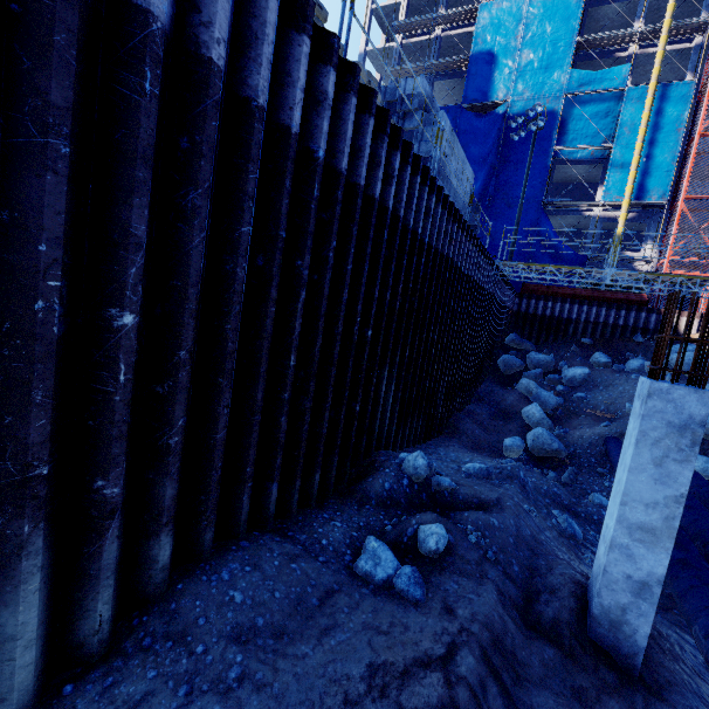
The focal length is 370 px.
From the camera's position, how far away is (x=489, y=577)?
199 inches

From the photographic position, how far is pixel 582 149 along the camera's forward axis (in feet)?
92.4

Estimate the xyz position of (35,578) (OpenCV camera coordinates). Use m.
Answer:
(-2.11, 1.49, 2.53)

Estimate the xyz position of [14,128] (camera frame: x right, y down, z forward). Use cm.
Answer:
(-186, -124, 209)

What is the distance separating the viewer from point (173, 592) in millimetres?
3481

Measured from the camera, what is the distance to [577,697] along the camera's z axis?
13.7 ft

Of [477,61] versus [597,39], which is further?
[477,61]

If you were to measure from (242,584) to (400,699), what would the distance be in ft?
5.65

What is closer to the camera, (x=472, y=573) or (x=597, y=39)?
(x=472, y=573)

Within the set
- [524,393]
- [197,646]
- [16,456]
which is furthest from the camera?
[524,393]

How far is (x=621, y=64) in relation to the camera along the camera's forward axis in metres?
29.3

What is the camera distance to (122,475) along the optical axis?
2917mm

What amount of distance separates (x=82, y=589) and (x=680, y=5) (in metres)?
43.8

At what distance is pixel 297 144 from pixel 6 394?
3449 mm

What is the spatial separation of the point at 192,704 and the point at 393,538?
3.03m

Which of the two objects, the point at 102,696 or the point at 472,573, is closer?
the point at 102,696

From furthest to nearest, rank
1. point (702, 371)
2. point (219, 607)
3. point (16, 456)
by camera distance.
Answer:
point (702, 371) > point (219, 607) > point (16, 456)

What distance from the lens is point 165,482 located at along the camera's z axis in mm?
3293

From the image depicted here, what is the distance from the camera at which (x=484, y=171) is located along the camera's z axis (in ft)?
101

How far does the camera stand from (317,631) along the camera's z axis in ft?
11.9

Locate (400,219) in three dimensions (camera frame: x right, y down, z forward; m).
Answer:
(0.81, -2.34, 6.47)

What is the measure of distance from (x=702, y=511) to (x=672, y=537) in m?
5.26

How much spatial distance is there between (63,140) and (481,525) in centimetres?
661
